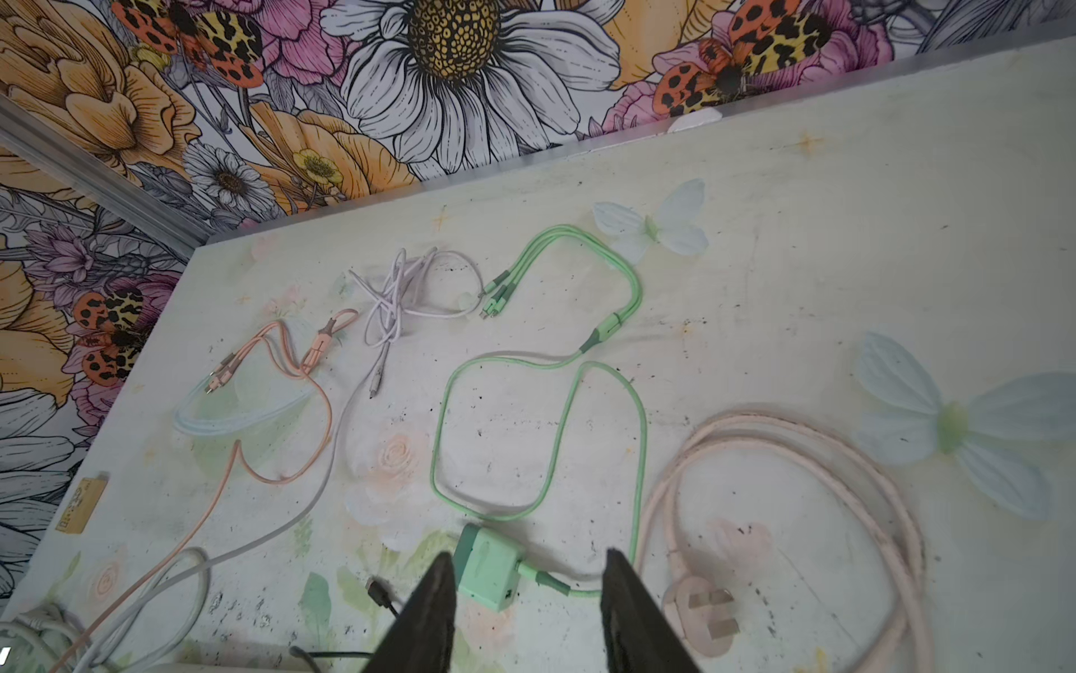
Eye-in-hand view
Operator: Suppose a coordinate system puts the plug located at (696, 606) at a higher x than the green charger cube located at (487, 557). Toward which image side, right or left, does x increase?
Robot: right
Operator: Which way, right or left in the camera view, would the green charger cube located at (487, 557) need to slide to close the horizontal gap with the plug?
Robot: right
